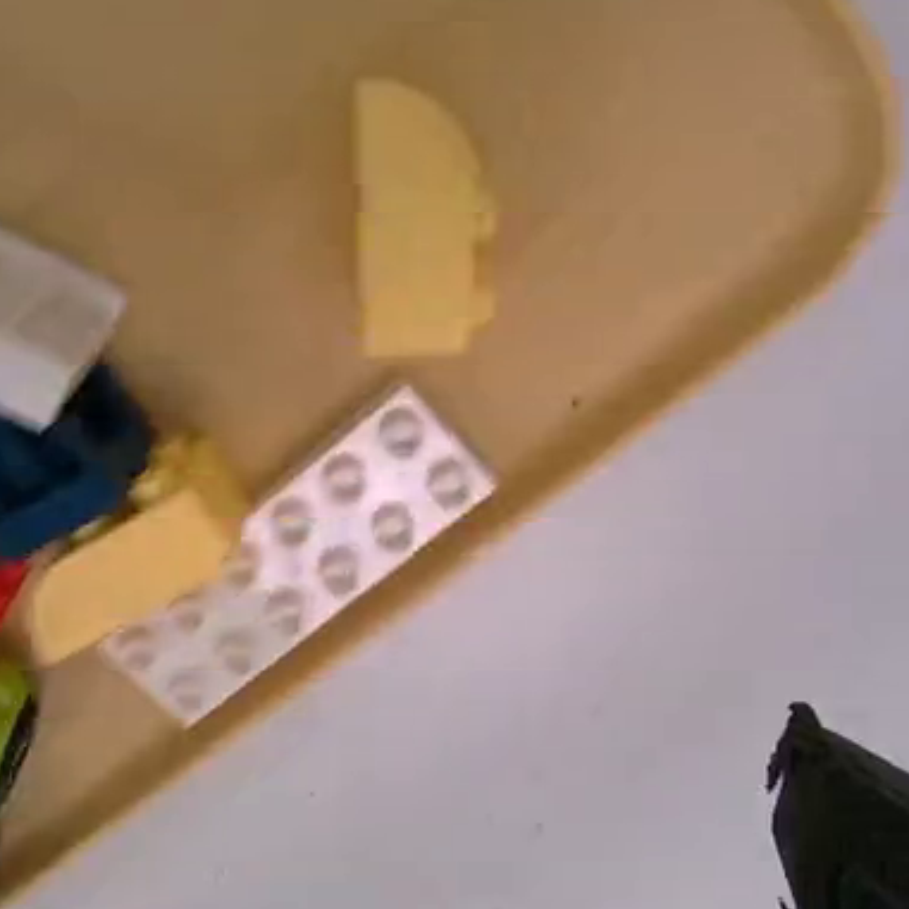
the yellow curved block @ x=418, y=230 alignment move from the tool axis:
17 millimetres right; 34 millimetres up
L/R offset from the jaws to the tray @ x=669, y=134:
71 millimetres right
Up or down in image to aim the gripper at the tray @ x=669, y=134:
Up
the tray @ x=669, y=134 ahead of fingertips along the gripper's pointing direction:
127 millimetres
